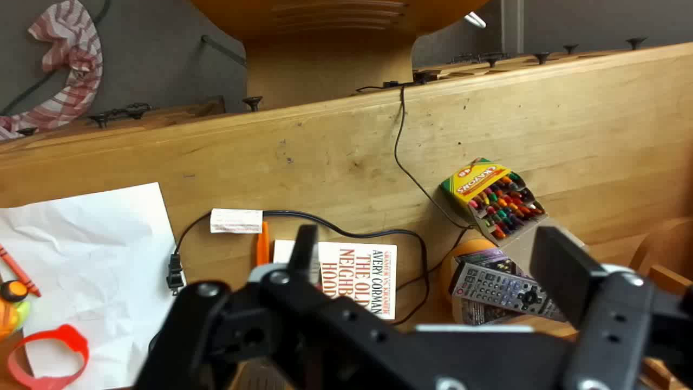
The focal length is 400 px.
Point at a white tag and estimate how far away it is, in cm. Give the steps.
Position in the image: (229, 221)
Edges: (210, 220), (262, 221)
Apparent size = √((262 - 210)² + (221 - 220)²) = 52 px
Physical size ≈ 6.7 cm
Distance = focal length · physical size / apparent size = 400 · 6.7 / 52 = 51.5 cm
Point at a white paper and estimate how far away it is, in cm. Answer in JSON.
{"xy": [90, 244], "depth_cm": 51.3}
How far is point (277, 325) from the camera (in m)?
0.113
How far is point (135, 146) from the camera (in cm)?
49.3
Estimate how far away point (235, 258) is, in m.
0.562
